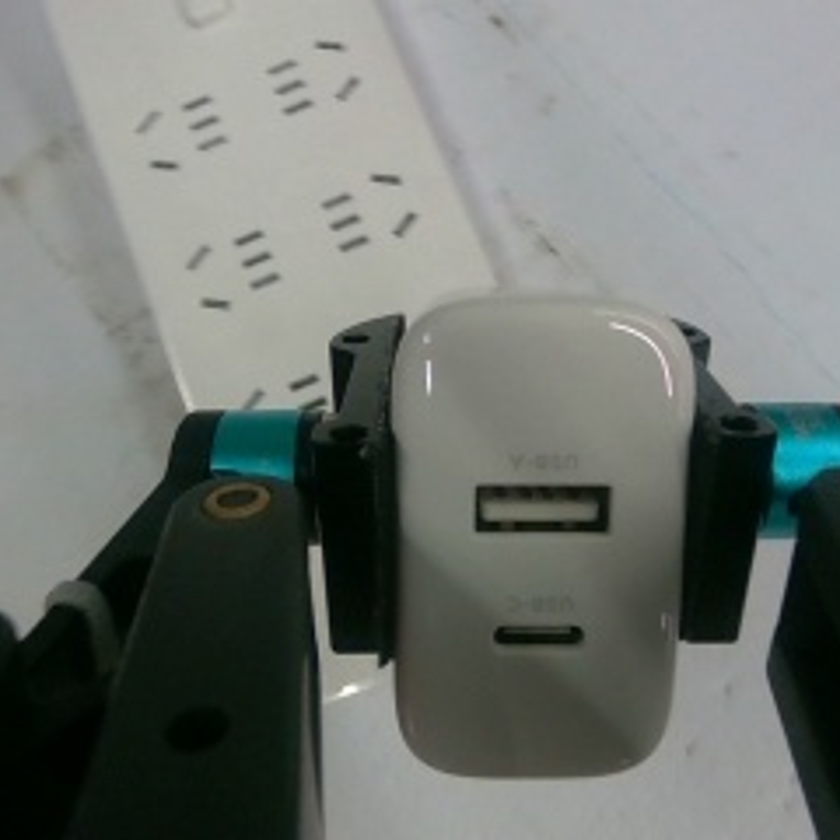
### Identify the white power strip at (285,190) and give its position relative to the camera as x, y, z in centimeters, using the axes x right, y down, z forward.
[-4.4, -6.0, 20.1]

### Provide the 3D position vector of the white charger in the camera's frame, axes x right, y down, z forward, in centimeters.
[1.1, -0.3, 8.9]

